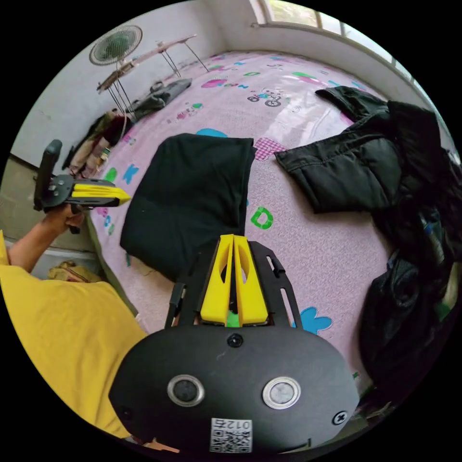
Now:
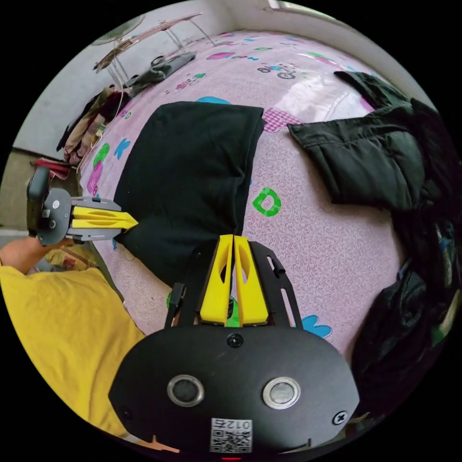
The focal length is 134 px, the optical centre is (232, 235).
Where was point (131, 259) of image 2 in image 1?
[147, 273]
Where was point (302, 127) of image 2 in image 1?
[287, 153]
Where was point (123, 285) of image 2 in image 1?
[137, 298]
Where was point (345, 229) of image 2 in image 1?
[328, 232]
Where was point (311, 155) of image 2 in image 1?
[294, 177]
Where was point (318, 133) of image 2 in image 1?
[300, 157]
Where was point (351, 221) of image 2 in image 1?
[333, 225]
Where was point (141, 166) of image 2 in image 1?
[154, 192]
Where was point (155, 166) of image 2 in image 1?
[168, 192]
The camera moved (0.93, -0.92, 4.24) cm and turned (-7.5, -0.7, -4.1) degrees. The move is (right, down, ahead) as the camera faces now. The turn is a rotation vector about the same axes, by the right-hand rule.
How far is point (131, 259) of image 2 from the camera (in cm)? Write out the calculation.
Match in image 1: (147, 273)
Lens distortion: too large to triangulate
Depth by eye ≈ 21.8 cm
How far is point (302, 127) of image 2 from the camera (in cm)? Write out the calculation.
Match in image 1: (287, 153)
Lens distortion: too large to triangulate
Depth by eye ≈ 15.2 cm
